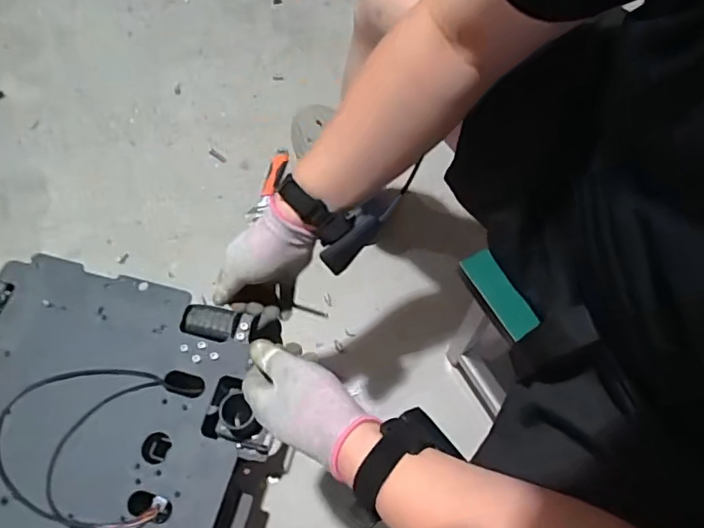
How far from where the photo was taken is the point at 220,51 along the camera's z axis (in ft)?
3.951

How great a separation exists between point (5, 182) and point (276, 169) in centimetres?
53.7

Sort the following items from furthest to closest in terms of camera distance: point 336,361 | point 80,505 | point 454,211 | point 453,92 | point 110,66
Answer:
1. point 110,66
2. point 454,211
3. point 336,361
4. point 80,505
5. point 453,92

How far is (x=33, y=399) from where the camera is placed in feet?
2.055

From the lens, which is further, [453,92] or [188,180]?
[188,180]

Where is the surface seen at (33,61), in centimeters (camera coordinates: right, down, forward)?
(-70.4, -44.7, 120.0)

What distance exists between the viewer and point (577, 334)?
434 millimetres

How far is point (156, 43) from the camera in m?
1.207

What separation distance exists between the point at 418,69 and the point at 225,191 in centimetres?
67.5

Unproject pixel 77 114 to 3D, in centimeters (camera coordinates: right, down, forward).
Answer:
(-58.2, -31.7, 115.2)

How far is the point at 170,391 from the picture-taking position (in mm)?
736

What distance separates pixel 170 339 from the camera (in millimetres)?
765

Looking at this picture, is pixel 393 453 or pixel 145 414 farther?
pixel 145 414

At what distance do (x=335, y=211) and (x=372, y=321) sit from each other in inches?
16.75

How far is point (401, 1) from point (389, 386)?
0.568 m

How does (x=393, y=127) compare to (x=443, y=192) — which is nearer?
(x=393, y=127)

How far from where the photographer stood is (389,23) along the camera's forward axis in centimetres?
56.5

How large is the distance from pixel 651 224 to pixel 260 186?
0.816 metres

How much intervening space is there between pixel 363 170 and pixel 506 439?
0.990ft

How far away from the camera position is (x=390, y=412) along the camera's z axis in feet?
2.809

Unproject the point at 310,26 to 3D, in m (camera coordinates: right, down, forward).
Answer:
(-0.094, -0.536, 1.226)

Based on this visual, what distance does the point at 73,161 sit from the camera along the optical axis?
1.104 metres

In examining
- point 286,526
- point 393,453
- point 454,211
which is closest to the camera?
point 393,453
